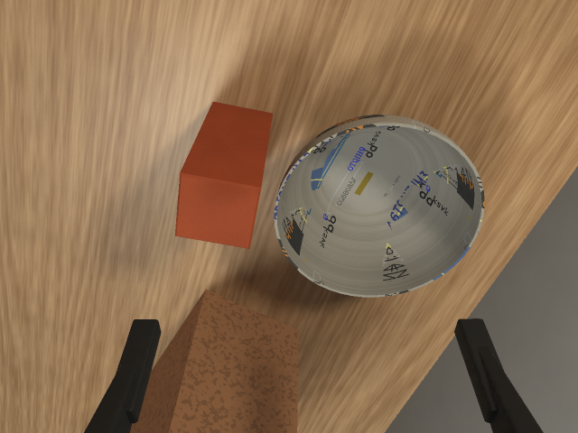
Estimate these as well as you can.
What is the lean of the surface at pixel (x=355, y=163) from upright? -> 90°
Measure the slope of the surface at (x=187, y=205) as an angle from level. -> 0°
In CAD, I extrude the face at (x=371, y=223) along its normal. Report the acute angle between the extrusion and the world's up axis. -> 46°
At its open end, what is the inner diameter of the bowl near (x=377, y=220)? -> 9 cm
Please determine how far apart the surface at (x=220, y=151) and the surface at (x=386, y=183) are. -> 10 cm
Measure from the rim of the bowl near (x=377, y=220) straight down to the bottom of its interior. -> 4 cm
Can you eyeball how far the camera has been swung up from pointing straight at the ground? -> 33°
